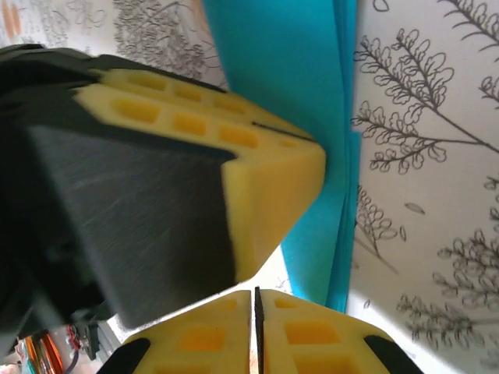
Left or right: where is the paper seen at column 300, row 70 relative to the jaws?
right

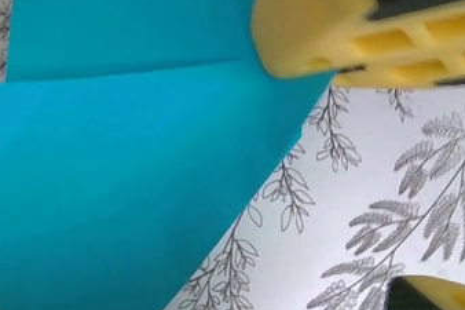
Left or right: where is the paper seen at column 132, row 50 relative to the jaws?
left

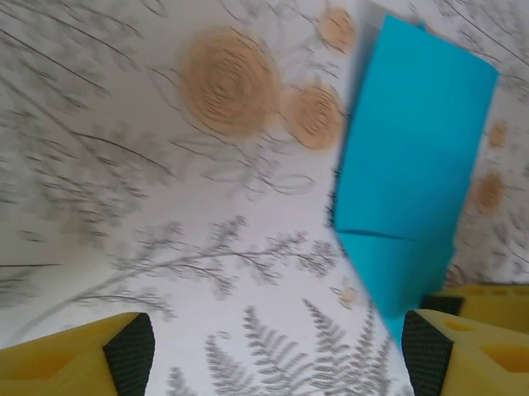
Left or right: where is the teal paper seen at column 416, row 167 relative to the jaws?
right

